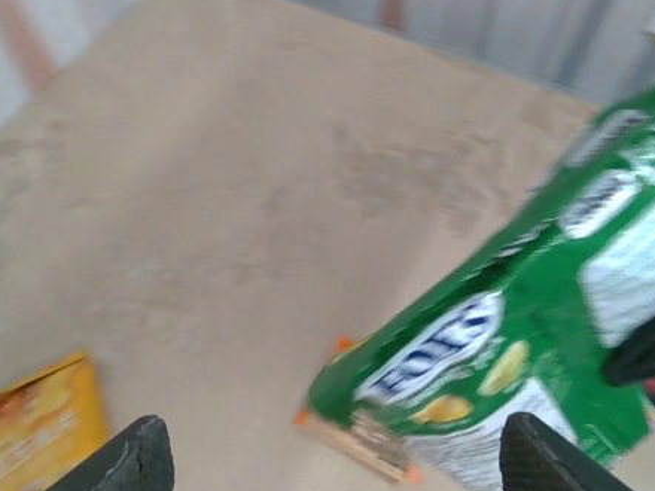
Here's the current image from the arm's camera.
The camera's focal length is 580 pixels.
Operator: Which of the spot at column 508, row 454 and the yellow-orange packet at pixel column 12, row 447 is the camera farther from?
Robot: yellow-orange packet at pixel column 12, row 447
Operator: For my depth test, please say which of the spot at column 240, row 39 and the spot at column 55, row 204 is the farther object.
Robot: spot at column 240, row 39
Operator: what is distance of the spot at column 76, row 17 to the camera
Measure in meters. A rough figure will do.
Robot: 0.63
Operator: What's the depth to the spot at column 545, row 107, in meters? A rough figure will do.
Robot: 0.61
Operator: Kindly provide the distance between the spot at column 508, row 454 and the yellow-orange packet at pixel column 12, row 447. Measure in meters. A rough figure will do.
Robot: 0.42
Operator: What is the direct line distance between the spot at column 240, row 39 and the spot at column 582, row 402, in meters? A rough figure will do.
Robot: 0.58
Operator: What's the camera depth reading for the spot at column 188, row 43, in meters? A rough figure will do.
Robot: 0.66
